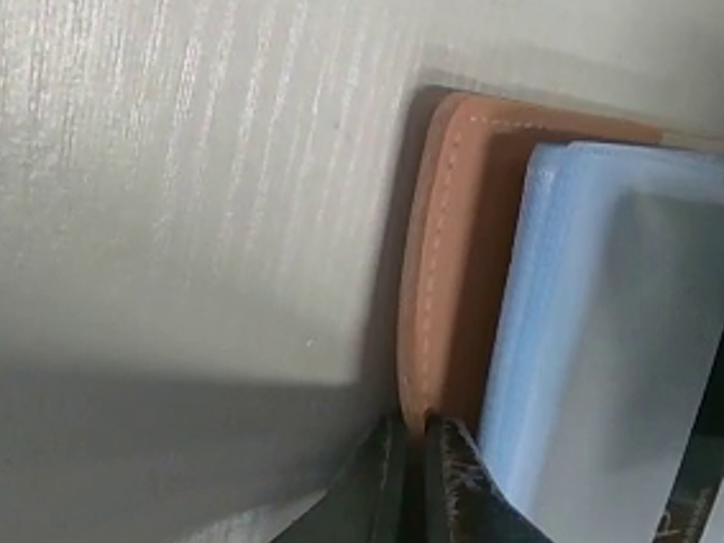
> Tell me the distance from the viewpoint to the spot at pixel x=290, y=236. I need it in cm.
Roughly 12.2 centimetres.
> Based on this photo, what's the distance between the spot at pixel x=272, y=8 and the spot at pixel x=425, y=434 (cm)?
roughly 6.0 centimetres
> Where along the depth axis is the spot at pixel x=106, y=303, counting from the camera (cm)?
Looks like 10.8 centimetres.
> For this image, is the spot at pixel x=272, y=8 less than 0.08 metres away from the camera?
Nope.
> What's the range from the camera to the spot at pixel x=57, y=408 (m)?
That's 0.108 metres.
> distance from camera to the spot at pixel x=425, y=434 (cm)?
13.7 centimetres, roughly.
